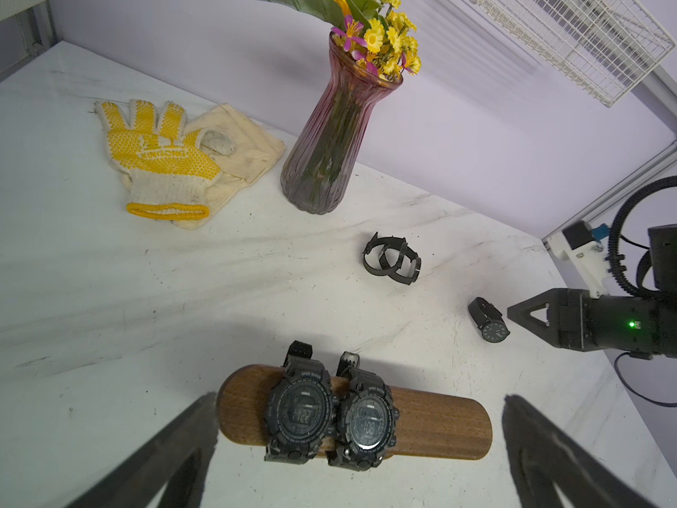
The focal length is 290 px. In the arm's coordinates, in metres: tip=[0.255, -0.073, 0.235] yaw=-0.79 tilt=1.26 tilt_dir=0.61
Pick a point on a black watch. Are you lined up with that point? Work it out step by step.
Black watch: at (368, 415)
Going straight down, the gripper lands at: (239, 485)
Error right in the picture: about 0.068 m
Error up in the picture: about 0.034 m
Picture right, in the arm's axes = (cos(yaw), sin(yaw)) = (cos(-0.79), sin(-0.79)) = (0.704, -0.710)
Picture up, in the arm's axes = (-sin(yaw), cos(yaw)) = (0.710, 0.704)
Move = error right * picture right + error up * picture up = 0.068 * (0.704, -0.710) + 0.034 * (0.710, 0.704) = (0.072, -0.024) m
New position = tip + move = (0.255, -0.073) + (0.072, -0.024) = (0.327, -0.097) m
Distance to move = sqrt(0.072^2 + (-0.024)^2) = 0.076 m
Lined up (within 0.02 m)? 0.076 >= 0.02, so no
